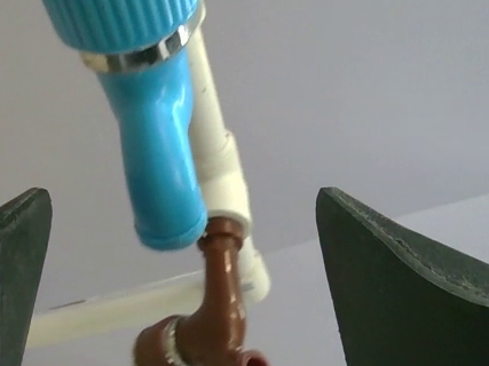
What's the fingertip-to-target distance if the target is the brown faucet (millimetres)?
Answer: 130 mm.
